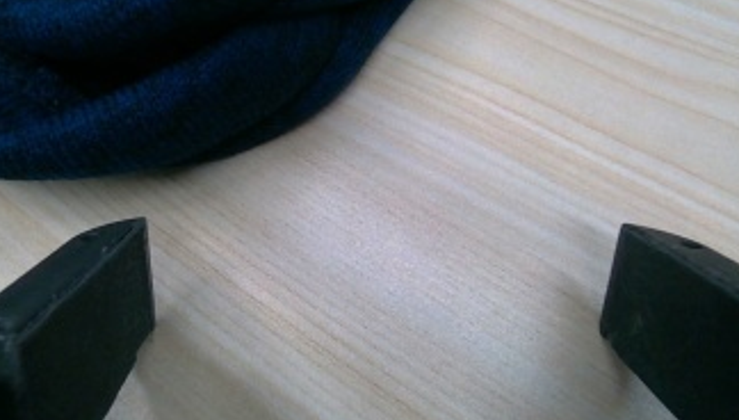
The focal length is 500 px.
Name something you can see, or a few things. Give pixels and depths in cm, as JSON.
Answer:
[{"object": "hat", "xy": [106, 46], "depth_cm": 11.1}]

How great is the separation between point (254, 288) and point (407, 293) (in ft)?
0.12

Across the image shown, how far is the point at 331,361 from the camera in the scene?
11.1 centimetres

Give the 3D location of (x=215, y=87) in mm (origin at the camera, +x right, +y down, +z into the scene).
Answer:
(-38, -30, 118)

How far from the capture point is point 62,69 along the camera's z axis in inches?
4.68

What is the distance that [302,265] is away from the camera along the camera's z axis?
11.9 cm

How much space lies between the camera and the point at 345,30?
0.14 m

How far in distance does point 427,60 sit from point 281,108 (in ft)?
0.14

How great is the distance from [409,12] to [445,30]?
1.3 cm

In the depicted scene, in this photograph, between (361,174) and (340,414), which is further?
(361,174)

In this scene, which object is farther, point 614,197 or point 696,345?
point 614,197

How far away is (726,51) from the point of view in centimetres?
14.8

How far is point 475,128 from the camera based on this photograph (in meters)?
0.14

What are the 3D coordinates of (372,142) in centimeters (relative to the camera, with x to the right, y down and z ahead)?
(0.1, -1.8, 13.2)

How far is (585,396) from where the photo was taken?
4.37 inches

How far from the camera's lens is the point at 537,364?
11.3 centimetres

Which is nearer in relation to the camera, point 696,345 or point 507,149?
point 696,345

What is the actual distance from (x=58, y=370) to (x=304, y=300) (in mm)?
61
